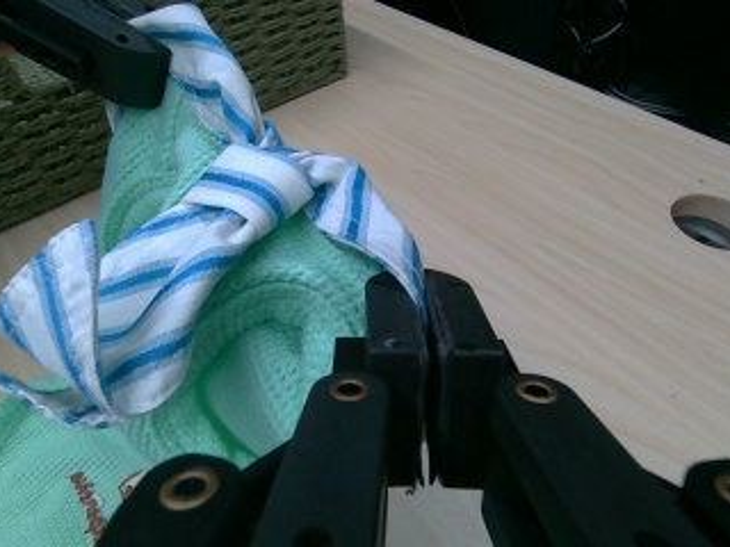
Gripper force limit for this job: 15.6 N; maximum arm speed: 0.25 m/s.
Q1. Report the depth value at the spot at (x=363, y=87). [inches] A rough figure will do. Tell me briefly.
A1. 16 inches, roughly.

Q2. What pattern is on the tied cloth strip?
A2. Blue and white stripes

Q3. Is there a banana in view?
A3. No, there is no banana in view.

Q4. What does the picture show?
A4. Black robot grippers are handling a blue-and-white striped strip of cloth tied around mint-green fabric on a light wood-look table, with a woven basket behind.

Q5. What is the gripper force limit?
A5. The gripper force limit is 15.6 N.

